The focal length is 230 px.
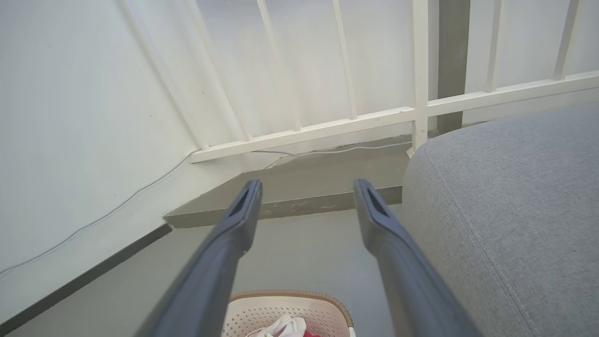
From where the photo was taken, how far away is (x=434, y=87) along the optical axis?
0.856 m

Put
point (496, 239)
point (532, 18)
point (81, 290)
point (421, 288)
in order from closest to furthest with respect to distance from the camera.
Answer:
point (421, 288), point (496, 239), point (532, 18), point (81, 290)

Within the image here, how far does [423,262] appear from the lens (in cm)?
6.7

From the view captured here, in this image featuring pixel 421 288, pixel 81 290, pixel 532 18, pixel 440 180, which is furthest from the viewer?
pixel 81 290

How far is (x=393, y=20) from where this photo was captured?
73.4 centimetres

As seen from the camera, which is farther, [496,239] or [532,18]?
[532,18]

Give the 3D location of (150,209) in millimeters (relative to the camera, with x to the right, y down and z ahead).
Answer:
(-564, 158, 851)

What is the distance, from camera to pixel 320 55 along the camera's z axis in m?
0.802

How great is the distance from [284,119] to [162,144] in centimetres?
47.8

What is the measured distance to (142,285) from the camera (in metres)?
0.712

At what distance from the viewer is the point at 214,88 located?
33.78 inches

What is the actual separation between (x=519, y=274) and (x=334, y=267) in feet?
1.451

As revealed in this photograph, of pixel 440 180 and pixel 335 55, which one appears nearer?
pixel 440 180

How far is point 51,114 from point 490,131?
103.9 centimetres

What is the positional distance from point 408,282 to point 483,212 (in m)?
0.258

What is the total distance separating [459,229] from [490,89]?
1.895 ft

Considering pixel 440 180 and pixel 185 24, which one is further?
pixel 185 24

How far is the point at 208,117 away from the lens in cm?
87.5

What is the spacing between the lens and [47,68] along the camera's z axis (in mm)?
582

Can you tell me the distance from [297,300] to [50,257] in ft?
2.835

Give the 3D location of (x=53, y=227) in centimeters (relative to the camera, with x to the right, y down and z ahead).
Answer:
(-78.6, 19.0, 69.0)

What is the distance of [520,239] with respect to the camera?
210 mm

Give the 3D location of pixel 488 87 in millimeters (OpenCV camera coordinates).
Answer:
(528, -225, 628)
